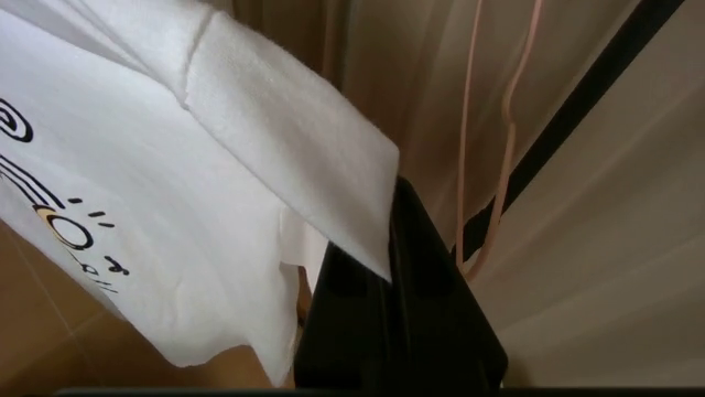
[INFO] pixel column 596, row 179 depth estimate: 0.555 metres
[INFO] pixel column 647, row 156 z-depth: 0.486 metres
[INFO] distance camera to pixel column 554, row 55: 0.498 metres
